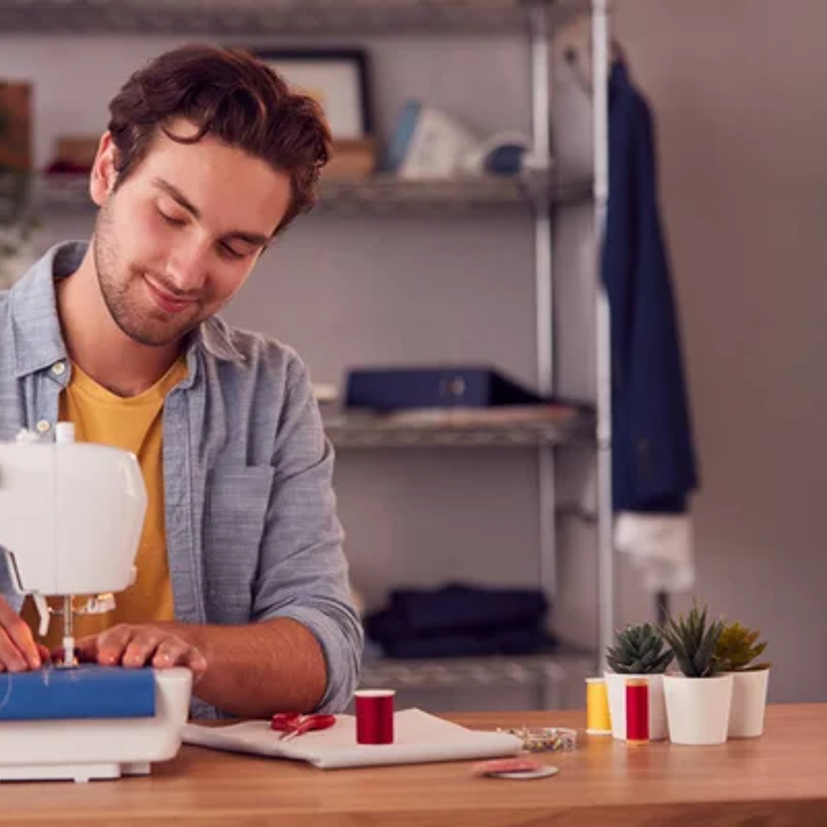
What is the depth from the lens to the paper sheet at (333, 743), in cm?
174.8
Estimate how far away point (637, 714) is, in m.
1.84
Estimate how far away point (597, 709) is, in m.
1.91
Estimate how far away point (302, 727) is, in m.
1.83
